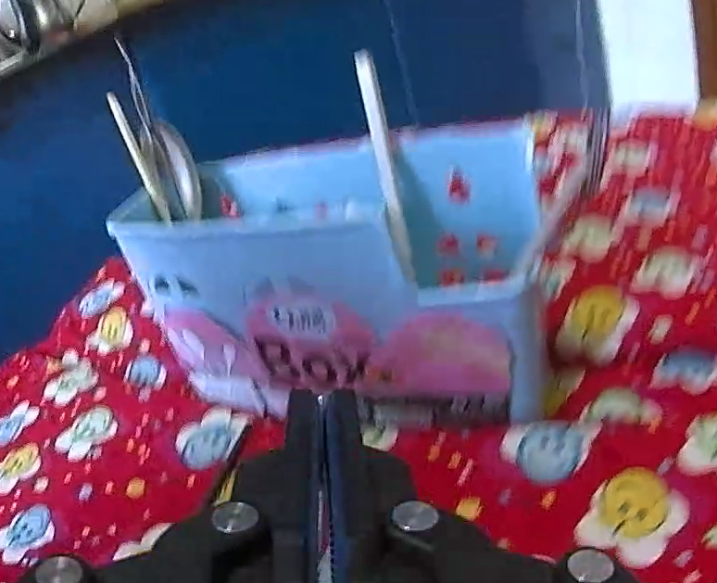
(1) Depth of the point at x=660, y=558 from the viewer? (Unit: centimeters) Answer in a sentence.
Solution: From the viewpoint of this photo, the point at x=660, y=558 is 16.0 centimeters away.
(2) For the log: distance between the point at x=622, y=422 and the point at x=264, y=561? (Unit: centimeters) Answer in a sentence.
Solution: The real-world distance between the point at x=622, y=422 and the point at x=264, y=561 is approximately 18.5 centimeters.
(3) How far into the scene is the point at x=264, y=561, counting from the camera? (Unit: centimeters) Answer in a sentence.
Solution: In camera coordinates, the point at x=264, y=561 has a depth of 7.5 centimeters.
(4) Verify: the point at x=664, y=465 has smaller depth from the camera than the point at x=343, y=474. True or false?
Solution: false
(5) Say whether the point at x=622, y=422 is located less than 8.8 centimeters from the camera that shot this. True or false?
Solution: false
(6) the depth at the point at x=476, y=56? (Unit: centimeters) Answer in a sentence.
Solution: Relative to the camera, the point at x=476, y=56 sits at a depth of 111.3 centimeters.
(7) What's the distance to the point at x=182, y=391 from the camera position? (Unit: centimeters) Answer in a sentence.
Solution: Along the camera's viewing axis, the point at x=182, y=391 is 32.9 centimeters out.
